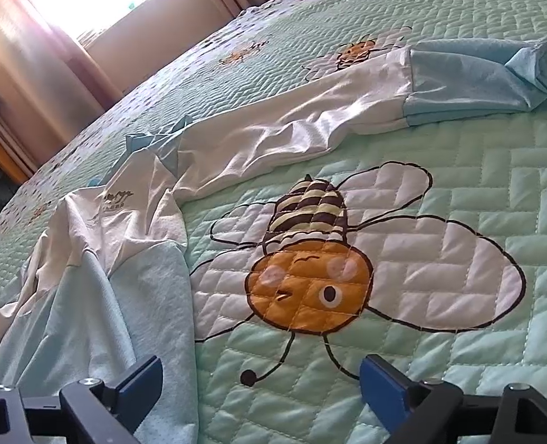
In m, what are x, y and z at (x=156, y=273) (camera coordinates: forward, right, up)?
(0.273, -0.084, -0.036)

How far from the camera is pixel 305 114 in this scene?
34.8 centimetres

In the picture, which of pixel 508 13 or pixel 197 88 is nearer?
pixel 508 13

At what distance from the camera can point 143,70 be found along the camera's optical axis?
2.33m

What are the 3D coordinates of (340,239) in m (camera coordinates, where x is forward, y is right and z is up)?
(0.203, 0.035, -0.009)

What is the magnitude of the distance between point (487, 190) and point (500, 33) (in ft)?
0.76

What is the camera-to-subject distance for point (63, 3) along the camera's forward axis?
7.075ft

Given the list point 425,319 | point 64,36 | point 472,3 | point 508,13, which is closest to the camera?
point 425,319

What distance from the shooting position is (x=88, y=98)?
221.5cm

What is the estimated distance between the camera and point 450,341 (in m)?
0.13

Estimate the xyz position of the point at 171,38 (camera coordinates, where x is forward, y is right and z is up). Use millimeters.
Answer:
(2293, -643, 1201)

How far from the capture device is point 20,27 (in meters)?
1.88

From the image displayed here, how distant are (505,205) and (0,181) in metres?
2.59

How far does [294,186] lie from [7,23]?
102.90 inches

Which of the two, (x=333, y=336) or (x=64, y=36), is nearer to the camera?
(x=333, y=336)

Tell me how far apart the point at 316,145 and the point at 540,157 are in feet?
0.53

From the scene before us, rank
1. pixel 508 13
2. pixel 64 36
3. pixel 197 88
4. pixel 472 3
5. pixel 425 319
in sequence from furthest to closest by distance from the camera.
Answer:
1. pixel 64 36
2. pixel 197 88
3. pixel 472 3
4. pixel 508 13
5. pixel 425 319

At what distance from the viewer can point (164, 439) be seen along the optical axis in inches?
6.53

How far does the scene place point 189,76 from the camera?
968 millimetres

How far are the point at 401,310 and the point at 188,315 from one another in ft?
0.43

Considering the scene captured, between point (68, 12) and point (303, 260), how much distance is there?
9.279 ft

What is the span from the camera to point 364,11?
579 millimetres
